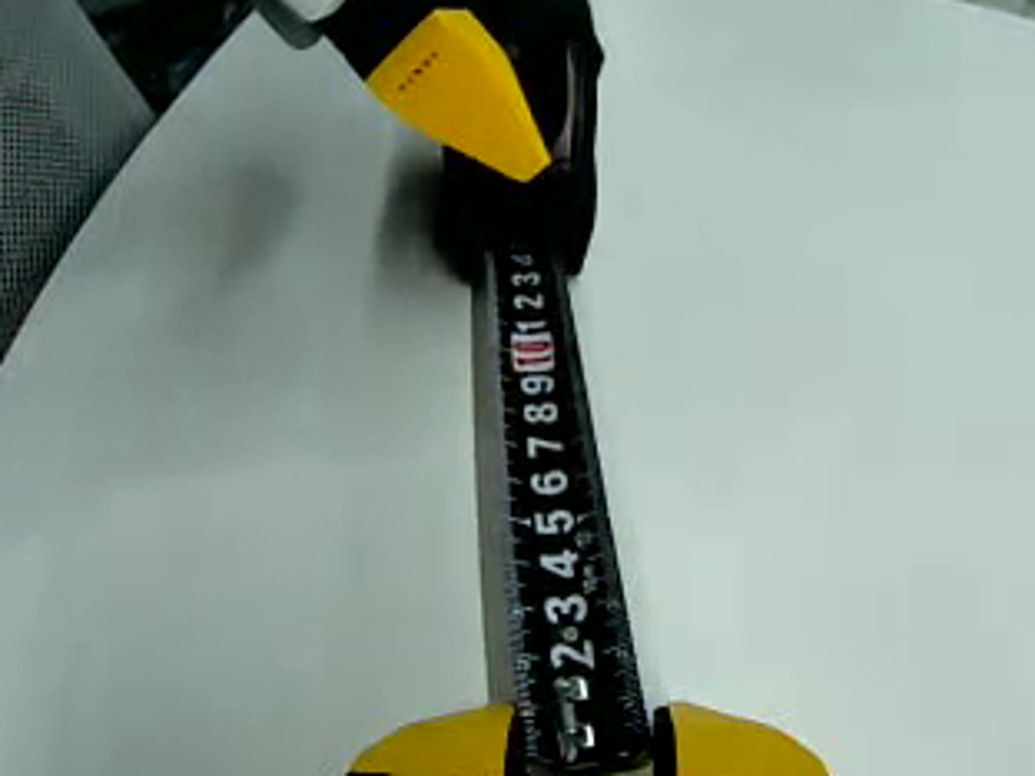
(1) Width of the tape measure please.
(A) 2.2 cm
(B) 3.4 cm
Solution: (A)
(2) Compute the depth of the tape measure in camera coordinates.
(A) 11.8 cm
(B) 6.6 cm
Solution: (A)
